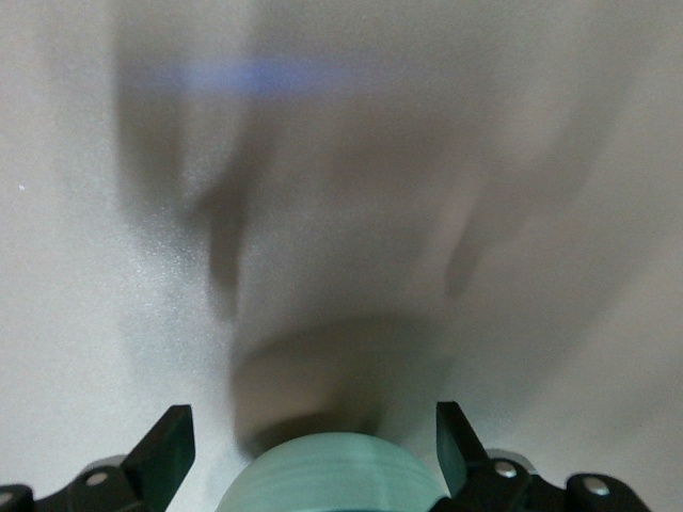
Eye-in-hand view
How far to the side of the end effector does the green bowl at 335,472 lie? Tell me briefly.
About 0.007 m right.
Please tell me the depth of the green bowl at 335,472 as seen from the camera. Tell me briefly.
Depth: 0.168 m.
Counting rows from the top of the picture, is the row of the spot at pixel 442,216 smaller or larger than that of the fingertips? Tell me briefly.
The row number is smaller for the spot at pixel 442,216.
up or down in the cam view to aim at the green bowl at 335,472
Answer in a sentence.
That's a move down.
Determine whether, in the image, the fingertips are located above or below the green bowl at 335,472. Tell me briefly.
The fingertips appear above the green bowl at 335,472 in the image.
